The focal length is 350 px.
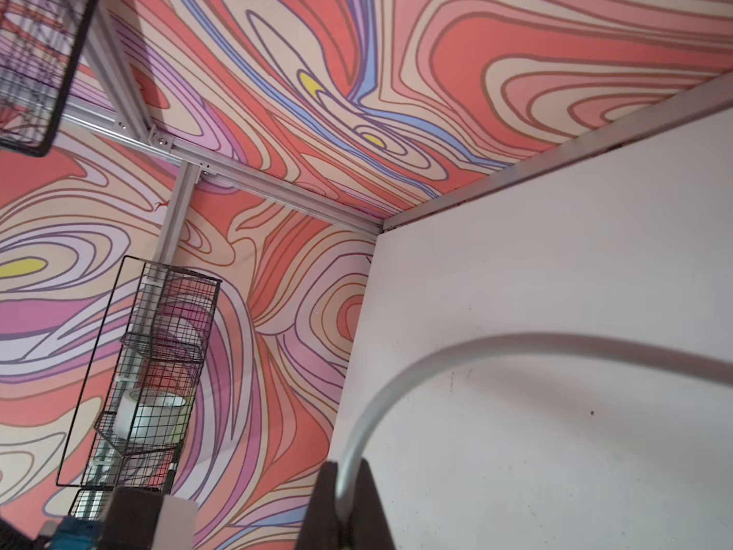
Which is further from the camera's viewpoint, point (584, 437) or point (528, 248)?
point (528, 248)

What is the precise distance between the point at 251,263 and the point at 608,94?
0.57 meters

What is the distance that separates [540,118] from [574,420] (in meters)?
0.25

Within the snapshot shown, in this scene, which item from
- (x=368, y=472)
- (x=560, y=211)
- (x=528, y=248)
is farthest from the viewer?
(x=528, y=248)

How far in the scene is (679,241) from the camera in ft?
0.77

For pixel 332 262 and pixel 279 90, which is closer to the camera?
pixel 279 90

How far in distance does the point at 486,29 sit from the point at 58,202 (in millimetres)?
669

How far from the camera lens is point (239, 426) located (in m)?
0.65

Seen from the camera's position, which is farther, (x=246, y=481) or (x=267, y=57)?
(x=246, y=481)

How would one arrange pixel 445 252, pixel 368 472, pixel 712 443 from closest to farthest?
1. pixel 368 472
2. pixel 712 443
3. pixel 445 252

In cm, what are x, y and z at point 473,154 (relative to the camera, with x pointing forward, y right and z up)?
(42.6, 12.6, 13.5)

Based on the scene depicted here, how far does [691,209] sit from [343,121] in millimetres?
347

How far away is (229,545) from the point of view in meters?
0.63

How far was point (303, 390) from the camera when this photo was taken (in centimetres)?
69.6

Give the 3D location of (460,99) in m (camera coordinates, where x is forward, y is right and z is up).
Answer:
(0.349, 0.091, 0.162)

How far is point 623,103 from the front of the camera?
30.2cm

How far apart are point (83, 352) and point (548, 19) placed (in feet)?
2.41

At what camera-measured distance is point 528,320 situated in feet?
1.05

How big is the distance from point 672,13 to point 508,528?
14.01 inches

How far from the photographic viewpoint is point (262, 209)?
2.228ft

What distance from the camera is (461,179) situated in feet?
1.60

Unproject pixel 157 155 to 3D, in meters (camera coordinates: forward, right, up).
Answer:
(0.601, -0.376, 0.201)

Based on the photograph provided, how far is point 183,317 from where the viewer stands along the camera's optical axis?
1.968 ft
